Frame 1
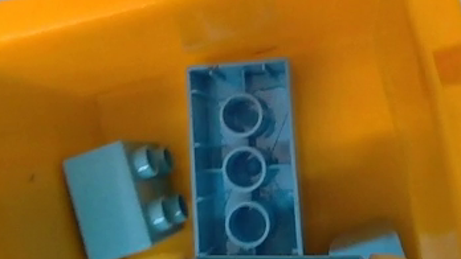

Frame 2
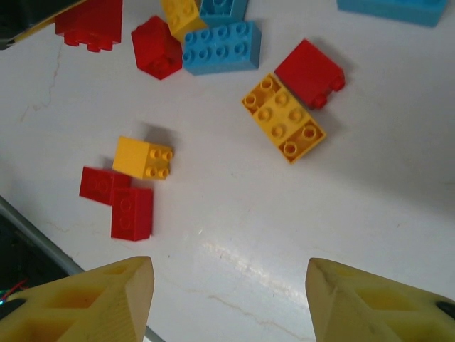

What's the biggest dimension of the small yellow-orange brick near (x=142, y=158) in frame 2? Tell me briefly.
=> Around 4.9 cm, longest side.
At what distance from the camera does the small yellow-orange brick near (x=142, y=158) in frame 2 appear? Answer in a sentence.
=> The camera is 23.8 cm from the small yellow-orange brick near (x=142, y=158) in frame 2.
